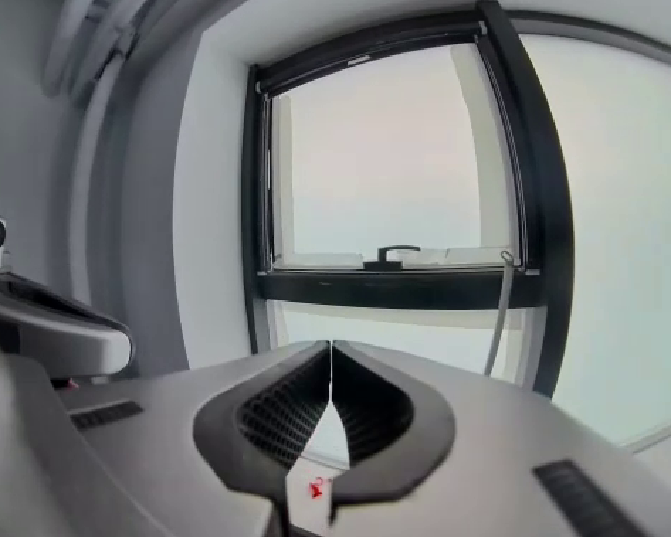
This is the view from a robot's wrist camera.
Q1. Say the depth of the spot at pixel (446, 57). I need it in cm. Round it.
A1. Approximately 46cm.

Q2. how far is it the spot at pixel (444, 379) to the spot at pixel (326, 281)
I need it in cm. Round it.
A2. Approximately 59cm.

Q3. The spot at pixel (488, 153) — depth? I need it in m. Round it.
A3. Approximately 0.48m.

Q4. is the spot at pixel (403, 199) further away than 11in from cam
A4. Yes.

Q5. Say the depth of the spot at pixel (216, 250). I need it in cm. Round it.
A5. Approximately 62cm.

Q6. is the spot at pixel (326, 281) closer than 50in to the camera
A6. Yes.

